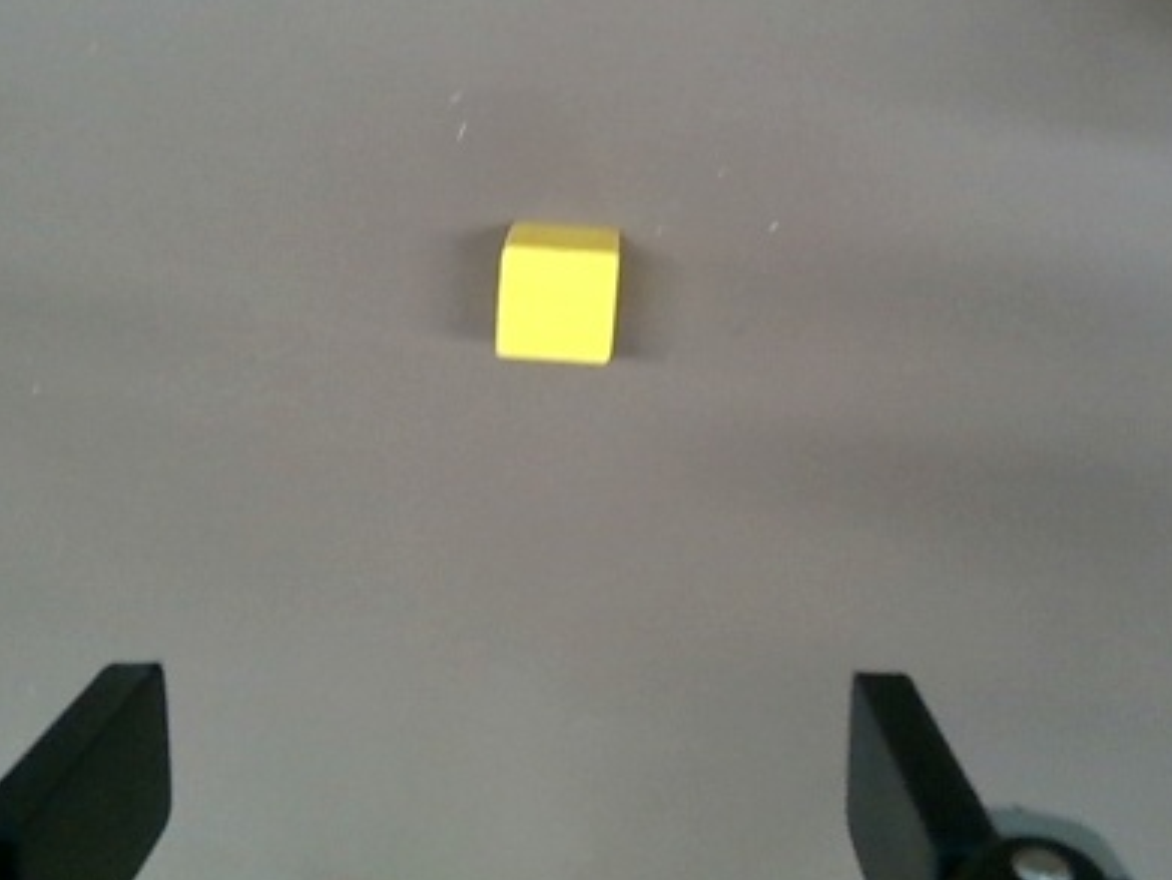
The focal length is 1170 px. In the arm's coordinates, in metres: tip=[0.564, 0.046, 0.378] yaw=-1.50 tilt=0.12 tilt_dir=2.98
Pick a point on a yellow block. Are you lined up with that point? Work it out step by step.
Yellow block: at (560, 271)
Spot straight below the gripper: (586, 217)
Offset right in the image ≈ -0.011 m
Offset up in the image ≈ -0.014 m
Image right, in the arm's axes = (cos(yaw), sin(yaw)) = (cos(-1.50), sin(-1.50)) = (0.071, -0.997)
Image up, in the arm's axes = (-sin(yaw), cos(yaw)) = (0.997, 0.071)
Move = offset right × image right + offset up × image up = -0.011 × (0.071, -0.997) + (-0.014) × (0.997, 0.071) = (-0.015, 0.010) m
New position = tip + move = (0.564, 0.046) + (-0.015, 0.010) = (0.549, 0.056) m
Distance to move = √((-0.015)² + 0.010²) = 0.018 m
Lined up (within 0.02 m)? 0.018 < 0.02, so yes
